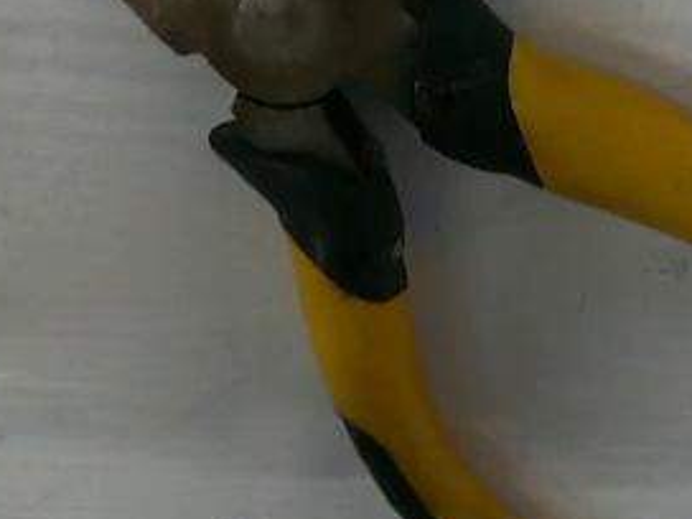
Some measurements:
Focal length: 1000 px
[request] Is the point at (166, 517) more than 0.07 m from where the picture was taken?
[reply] yes
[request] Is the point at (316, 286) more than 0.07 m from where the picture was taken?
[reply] yes
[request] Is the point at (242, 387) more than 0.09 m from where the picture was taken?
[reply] yes
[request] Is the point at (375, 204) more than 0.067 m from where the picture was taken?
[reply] yes
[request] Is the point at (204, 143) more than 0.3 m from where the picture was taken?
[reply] no
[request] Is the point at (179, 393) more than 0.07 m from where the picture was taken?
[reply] yes
